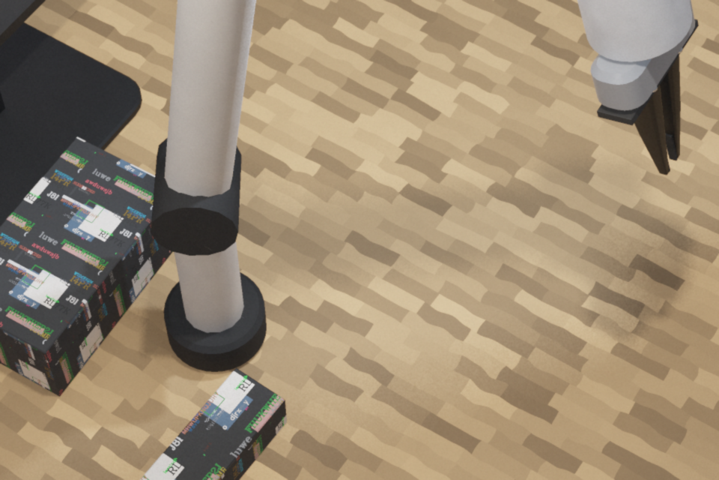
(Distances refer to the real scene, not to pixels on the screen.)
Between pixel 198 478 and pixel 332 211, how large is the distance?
266 mm

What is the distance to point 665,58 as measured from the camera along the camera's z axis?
0.954 metres

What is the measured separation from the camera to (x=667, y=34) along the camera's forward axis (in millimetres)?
920

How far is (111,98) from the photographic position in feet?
4.351

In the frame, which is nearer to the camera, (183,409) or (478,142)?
(183,409)

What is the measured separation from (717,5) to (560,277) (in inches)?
12.58

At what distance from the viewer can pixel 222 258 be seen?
3.606 feet

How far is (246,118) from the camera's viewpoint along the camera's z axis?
4.354 ft

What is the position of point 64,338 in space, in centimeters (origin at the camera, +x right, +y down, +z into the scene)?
(-21.1, 7.0, 114.6)

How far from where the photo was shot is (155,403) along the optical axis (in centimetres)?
118.2

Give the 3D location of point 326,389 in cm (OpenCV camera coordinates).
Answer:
(-2.5, 11.1, 118.7)

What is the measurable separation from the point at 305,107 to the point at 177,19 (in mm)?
426

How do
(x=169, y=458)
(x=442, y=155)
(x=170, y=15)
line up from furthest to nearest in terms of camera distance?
(x=170, y=15) → (x=442, y=155) → (x=169, y=458)

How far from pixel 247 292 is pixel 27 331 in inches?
6.46

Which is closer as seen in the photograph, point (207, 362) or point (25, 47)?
point (207, 362)

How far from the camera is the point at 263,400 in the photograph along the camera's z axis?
3.745 ft

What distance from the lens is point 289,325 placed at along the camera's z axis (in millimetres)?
1218

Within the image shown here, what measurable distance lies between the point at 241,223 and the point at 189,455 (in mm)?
224

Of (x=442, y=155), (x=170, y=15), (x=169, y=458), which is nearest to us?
(x=169, y=458)

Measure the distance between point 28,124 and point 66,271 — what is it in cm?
19.5

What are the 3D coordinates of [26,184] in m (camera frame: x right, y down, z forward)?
(-0.266, -0.044, 1.278)

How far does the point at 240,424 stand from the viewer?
3.709 ft

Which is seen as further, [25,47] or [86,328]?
[25,47]
